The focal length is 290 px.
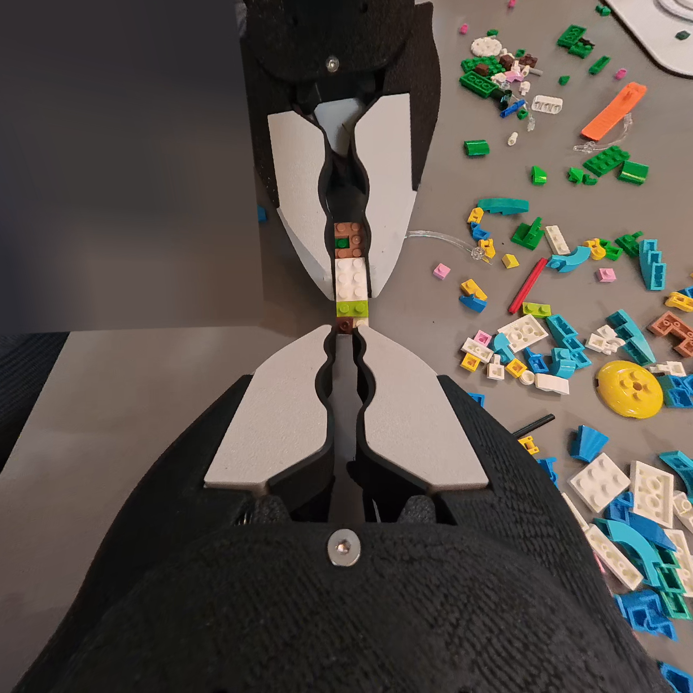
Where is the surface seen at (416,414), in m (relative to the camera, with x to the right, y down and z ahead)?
(0.019, 0.019, 0.080)

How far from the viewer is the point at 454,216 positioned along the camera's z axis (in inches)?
8.22

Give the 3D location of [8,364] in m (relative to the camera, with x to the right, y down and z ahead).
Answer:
(-0.218, 0.012, 0.187)

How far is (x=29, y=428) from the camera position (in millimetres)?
160

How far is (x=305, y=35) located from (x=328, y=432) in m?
0.166

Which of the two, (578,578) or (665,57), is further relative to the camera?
(665,57)

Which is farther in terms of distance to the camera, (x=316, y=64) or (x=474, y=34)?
(x=474, y=34)

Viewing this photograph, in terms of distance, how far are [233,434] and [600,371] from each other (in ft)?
0.625

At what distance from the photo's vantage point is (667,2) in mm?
292

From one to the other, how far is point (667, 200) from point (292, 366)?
293mm

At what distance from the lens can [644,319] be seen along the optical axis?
17.4cm

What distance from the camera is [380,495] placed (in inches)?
2.89

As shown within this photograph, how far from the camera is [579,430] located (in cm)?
14.7

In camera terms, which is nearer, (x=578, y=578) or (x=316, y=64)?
(x=578, y=578)

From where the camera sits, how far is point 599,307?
178mm

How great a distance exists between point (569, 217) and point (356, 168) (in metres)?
0.162

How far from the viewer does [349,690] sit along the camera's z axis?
1.43 inches

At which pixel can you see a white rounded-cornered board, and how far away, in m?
[645,34], 0.281 m
